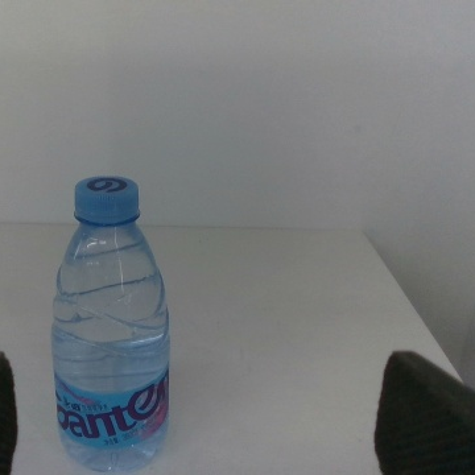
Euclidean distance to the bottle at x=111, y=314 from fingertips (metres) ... 0.196
